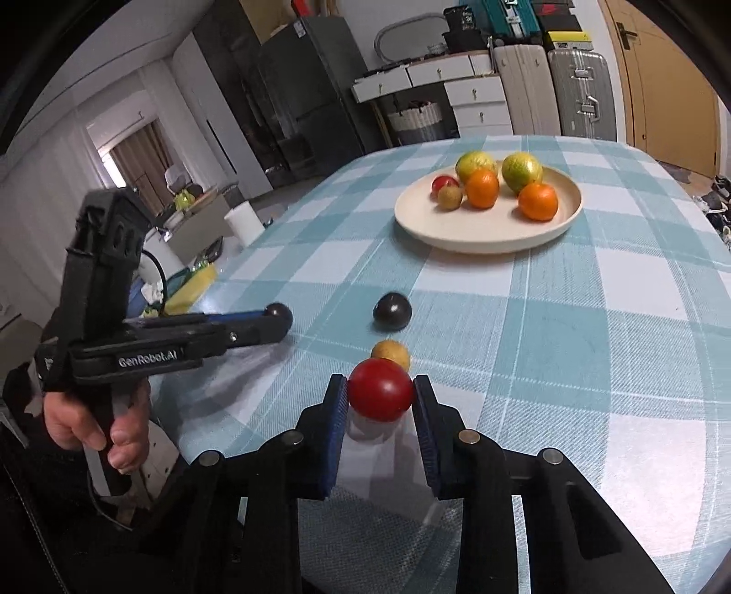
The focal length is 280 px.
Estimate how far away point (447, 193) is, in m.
0.282
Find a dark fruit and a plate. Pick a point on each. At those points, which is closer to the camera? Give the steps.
Dark fruit: pixel (392, 312), depth ≈ 19.6 cm
Plate: pixel (498, 230), depth ≈ 24.6 cm
Depths: 19.6 < 24.6
Closer: dark fruit
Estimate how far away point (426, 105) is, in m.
1.461
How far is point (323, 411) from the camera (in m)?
0.092
